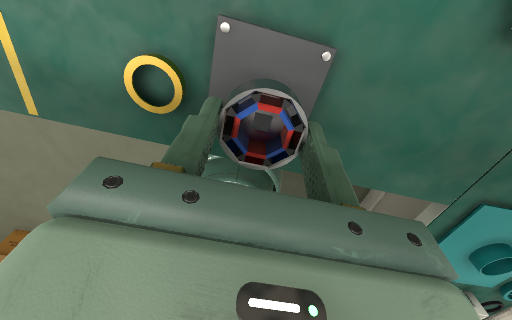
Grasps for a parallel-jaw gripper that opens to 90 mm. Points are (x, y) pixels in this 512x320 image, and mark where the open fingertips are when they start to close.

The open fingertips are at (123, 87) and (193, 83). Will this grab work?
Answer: Yes

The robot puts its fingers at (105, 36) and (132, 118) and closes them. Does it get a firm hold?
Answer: No

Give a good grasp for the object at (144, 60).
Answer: [[128, 47], [182, 115]]

